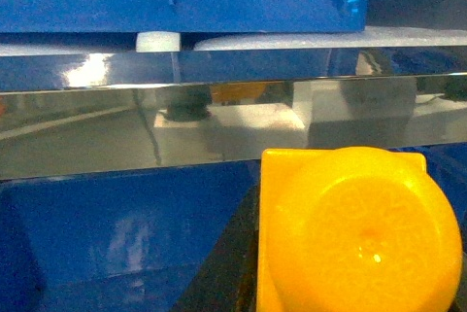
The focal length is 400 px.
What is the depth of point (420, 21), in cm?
36.6
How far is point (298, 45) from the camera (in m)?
0.214
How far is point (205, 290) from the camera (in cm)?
6.3
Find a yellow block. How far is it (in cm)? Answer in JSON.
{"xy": [355, 246], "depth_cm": 6.0}
